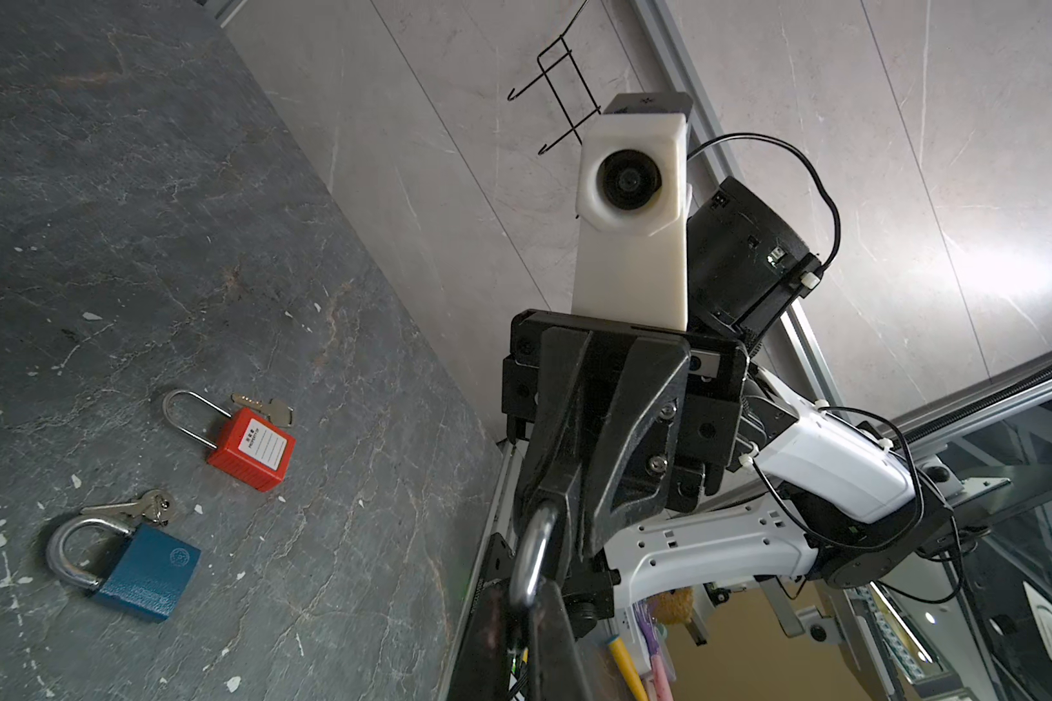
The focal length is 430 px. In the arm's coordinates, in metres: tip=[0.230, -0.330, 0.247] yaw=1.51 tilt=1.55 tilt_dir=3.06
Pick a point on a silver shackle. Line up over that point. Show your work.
Silver shackle: at (535, 556)
Going straight down, the gripper lands: below the image
Error right in the image ~ -0.008 m
Error up in the image ~ 0.004 m
Image right, in the arm's axes = (cos(yaw), sin(yaw)) = (cos(1.51), sin(1.51)) = (0.061, 0.998)
Image up, in the arm's axes = (-sin(yaw), cos(yaw)) = (-0.998, 0.061)
Move = error right * image right + error up * image up = -0.008 * (0.061, 0.998) + 0.004 * (-0.998, 0.061) = (-0.004, -0.008) m
New position = tip + move = (0.230, -0.330) + (-0.004, -0.008) = (0.226, -0.338) m
Length of the move = sqrt((-0.004)**2 + (-0.008)**2) = 0.009 m
Lined up already (within 0.02 m)? 0.009 < 0.02, so yes
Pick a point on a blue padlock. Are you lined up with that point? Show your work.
Blue padlock: at (142, 569)
Going straight down, the gripper lands: below the image
Error right in the image ~ -0.033 m
Error up in the image ~ 0.094 m
Image right, in the arm's axes = (cos(yaw), sin(yaw)) = (cos(1.51), sin(1.51)) = (0.061, 0.998)
Image up, in the arm's axes = (-sin(yaw), cos(yaw)) = (-0.998, 0.061)
Move = error right * image right + error up * image up = -0.033 * (0.061, 0.998) + 0.094 * (-0.998, 0.061) = (-0.096, -0.027) m
New position = tip + move = (0.230, -0.330) + (-0.096, -0.027) = (0.134, -0.357) m
Length of the move = sqrt((-0.096)**2 + (-0.027)**2) = 0.100 m
Lined up (within 0.02 m)? 0.100 >= 0.02, so no
